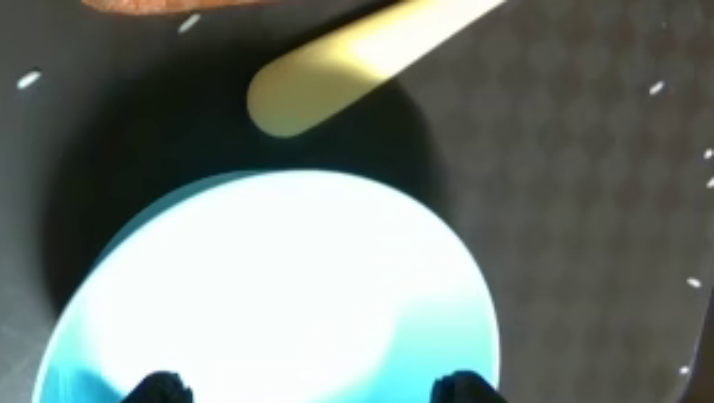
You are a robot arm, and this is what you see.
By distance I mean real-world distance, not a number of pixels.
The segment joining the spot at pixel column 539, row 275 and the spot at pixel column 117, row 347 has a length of 14.1 cm.
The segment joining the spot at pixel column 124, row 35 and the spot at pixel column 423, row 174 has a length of 10.0 cm.
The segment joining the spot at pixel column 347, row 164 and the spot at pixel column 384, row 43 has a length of 3.8 cm.
